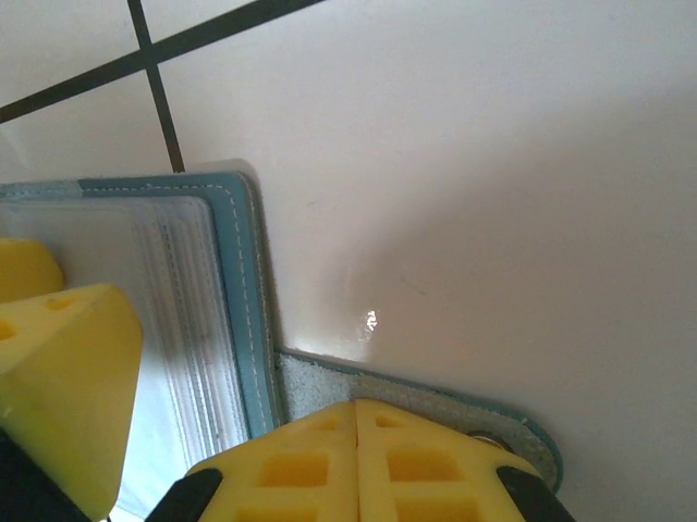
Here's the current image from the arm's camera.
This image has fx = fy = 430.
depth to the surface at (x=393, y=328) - 3 in
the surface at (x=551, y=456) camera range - 3 in
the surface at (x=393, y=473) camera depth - 3 in
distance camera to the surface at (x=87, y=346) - 3 in
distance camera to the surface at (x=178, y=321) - 4 in
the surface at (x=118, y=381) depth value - 3 in
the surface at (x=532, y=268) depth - 3 in
